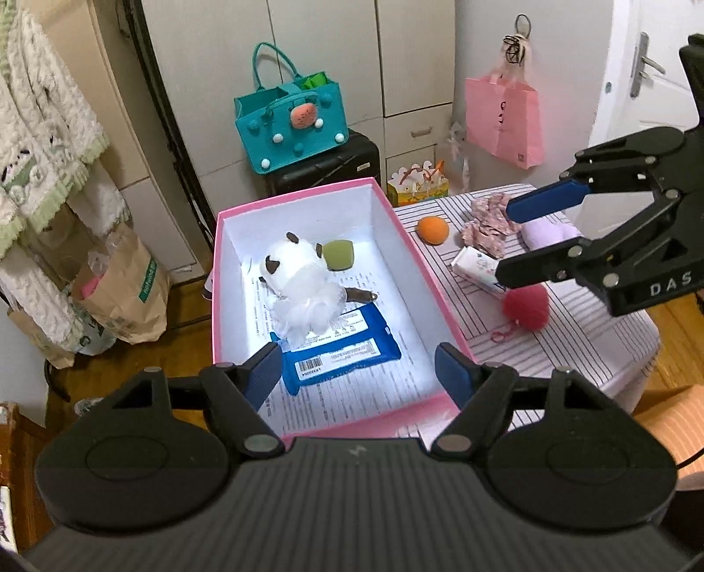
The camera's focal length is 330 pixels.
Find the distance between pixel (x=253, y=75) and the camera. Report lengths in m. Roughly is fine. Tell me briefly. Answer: Roughly 0.82 m from the viewpoint.
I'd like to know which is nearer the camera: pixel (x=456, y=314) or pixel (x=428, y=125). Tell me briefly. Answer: Pixel (x=456, y=314) is the nearer one.
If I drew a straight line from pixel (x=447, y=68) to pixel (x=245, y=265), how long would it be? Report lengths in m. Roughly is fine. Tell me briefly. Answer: Straight line: 1.15 m.
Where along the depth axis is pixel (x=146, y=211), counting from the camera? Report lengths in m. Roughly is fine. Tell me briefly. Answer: 1.05 m from the camera.
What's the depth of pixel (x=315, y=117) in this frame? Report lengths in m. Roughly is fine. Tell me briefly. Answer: The camera is 0.81 m from pixel (x=315, y=117).
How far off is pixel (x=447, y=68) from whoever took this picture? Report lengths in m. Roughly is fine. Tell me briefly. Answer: I'd estimate 1.09 m.
